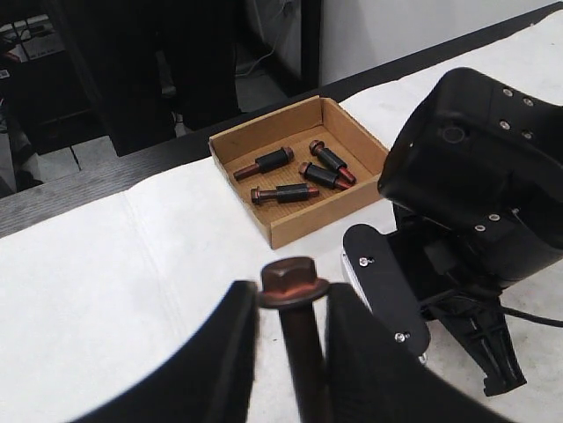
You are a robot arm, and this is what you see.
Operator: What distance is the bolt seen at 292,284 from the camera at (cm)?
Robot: 11.4 centimetres
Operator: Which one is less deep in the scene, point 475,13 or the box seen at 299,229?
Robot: the box seen at 299,229
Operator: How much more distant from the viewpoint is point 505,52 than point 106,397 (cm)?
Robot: 30.8 centimetres
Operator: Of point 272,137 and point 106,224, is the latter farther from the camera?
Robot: nope
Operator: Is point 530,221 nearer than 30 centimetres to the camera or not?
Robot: yep
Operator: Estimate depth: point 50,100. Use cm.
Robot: 152.0 centimetres
